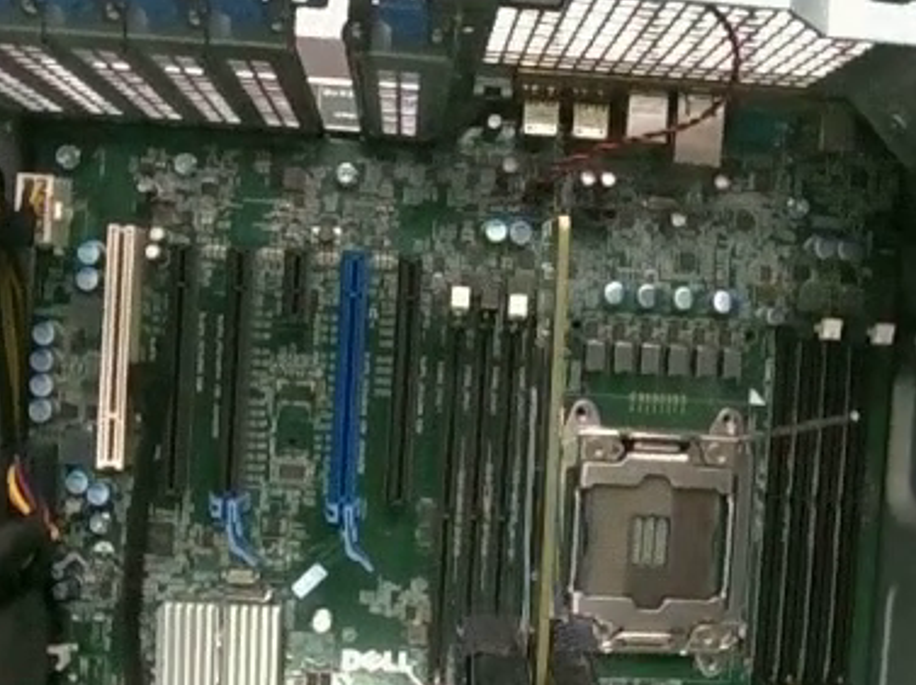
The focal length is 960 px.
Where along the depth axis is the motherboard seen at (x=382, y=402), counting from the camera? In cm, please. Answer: 35.3 centimetres
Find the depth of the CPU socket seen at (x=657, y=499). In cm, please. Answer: 36.0 centimetres
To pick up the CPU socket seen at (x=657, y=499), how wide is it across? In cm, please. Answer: 6.9 centimetres
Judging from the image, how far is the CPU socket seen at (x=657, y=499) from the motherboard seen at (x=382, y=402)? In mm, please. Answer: 109 millimetres
